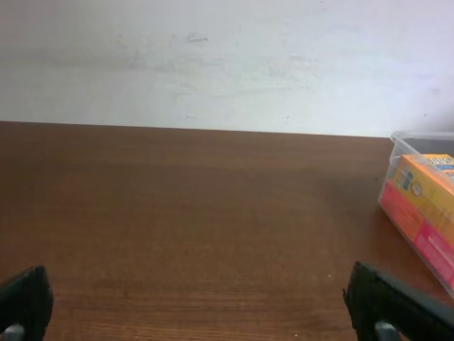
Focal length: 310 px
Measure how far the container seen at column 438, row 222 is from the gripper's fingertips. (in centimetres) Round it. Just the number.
33
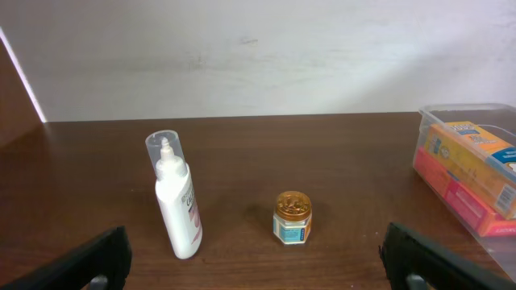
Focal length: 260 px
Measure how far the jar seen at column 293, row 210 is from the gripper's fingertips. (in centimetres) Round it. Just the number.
19
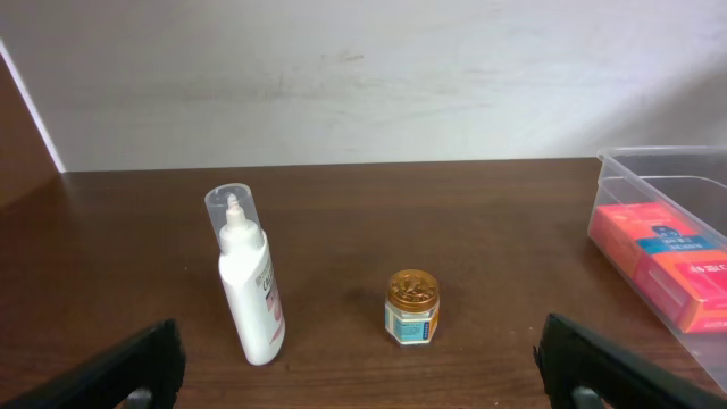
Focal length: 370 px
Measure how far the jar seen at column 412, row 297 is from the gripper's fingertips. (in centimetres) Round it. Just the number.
19
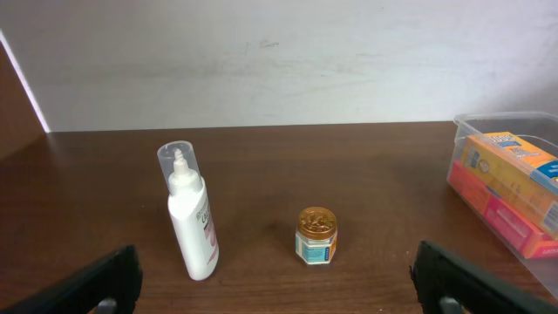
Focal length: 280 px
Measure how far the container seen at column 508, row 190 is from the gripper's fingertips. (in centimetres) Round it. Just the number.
33
